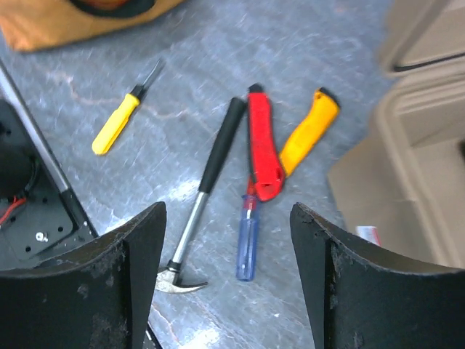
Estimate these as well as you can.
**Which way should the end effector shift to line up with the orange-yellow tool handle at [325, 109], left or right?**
Right for the orange-yellow tool handle at [325, 109].

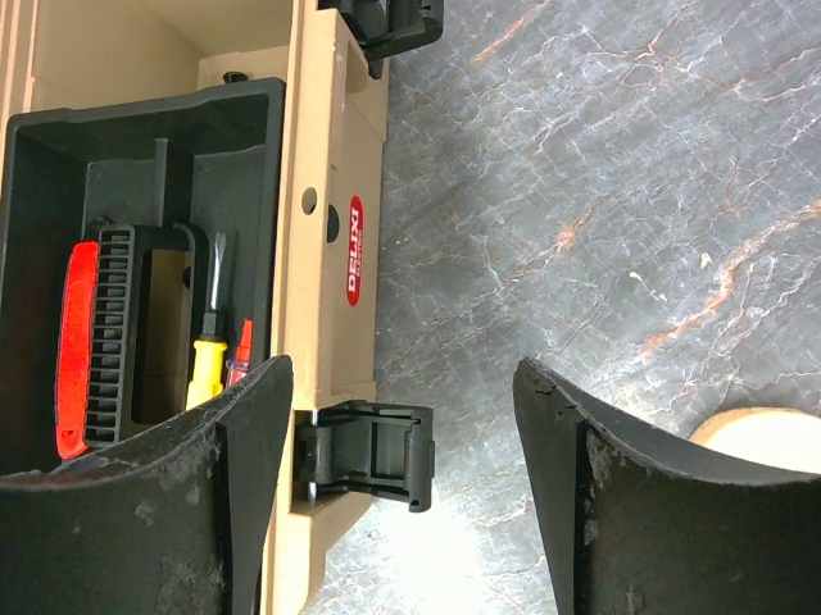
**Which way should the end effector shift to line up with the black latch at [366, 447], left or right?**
Left for the black latch at [366, 447].

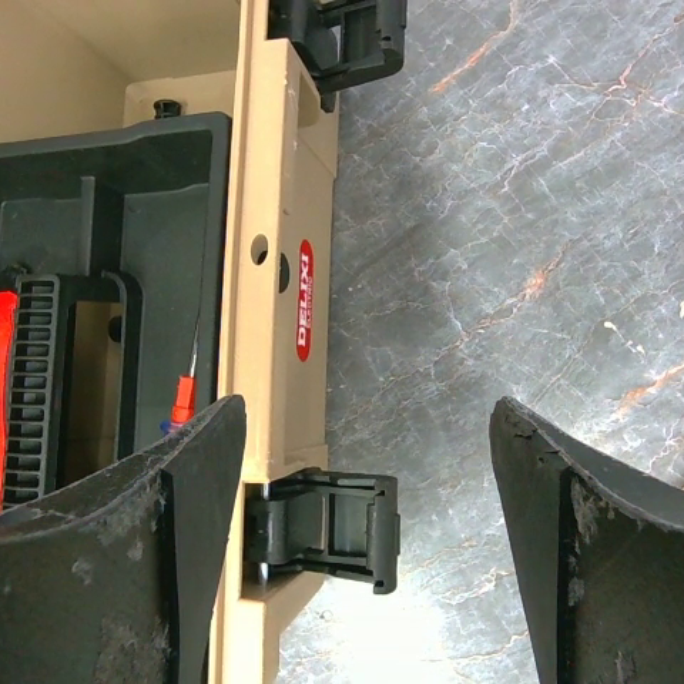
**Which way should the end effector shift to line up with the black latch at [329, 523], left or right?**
Left for the black latch at [329, 523].

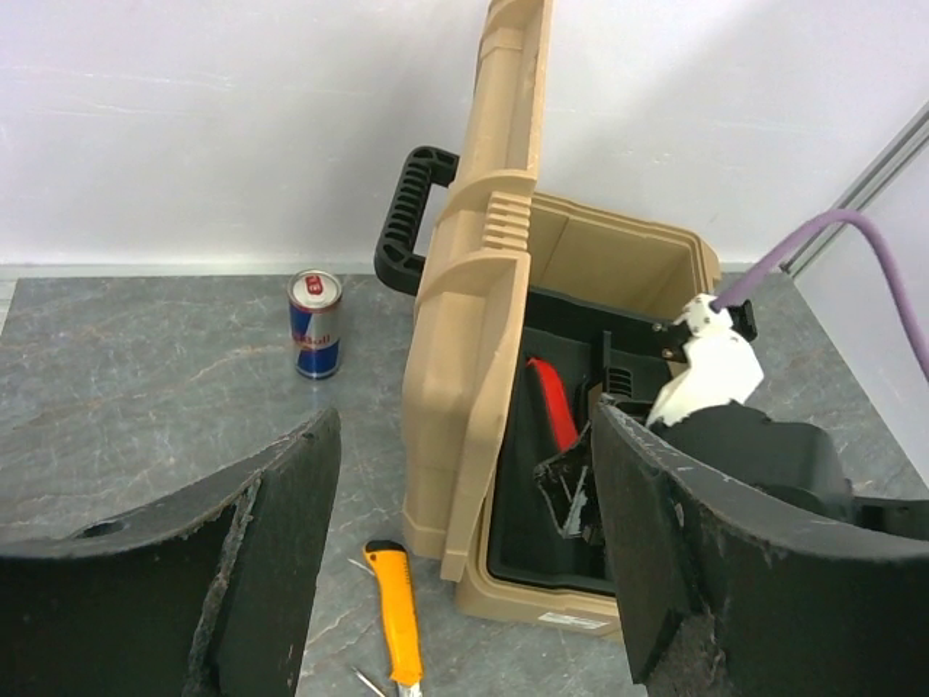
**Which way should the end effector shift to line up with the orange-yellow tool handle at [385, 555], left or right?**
Left for the orange-yellow tool handle at [385, 555].

